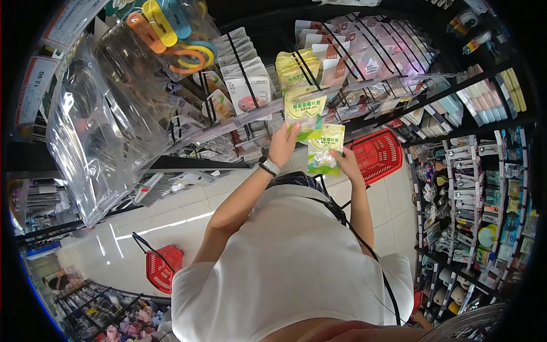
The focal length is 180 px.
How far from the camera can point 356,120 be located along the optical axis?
4.278 feet

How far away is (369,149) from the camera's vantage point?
1488 millimetres

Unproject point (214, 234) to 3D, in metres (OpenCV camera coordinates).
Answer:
(-0.133, 0.140, 0.345)

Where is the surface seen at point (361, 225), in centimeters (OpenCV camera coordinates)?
(24.2, 16.0, 43.8)

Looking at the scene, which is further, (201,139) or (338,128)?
(338,128)

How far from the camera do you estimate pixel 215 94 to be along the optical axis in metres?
0.384

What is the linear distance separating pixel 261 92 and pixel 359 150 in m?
1.291

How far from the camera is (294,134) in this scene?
0.427 m

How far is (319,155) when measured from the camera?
54.0cm

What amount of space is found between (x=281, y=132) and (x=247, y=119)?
101 mm

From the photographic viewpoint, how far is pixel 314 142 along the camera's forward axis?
0.526 m

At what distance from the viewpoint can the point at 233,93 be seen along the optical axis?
15.96 inches

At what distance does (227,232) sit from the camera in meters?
0.363

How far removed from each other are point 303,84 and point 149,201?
39.34 inches

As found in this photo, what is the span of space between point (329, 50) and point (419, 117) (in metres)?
1.143

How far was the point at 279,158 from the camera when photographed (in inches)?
16.47

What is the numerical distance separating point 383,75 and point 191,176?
998mm

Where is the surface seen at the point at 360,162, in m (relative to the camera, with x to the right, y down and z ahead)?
(0.767, -0.060, 1.472)

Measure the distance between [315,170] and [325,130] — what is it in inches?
5.20
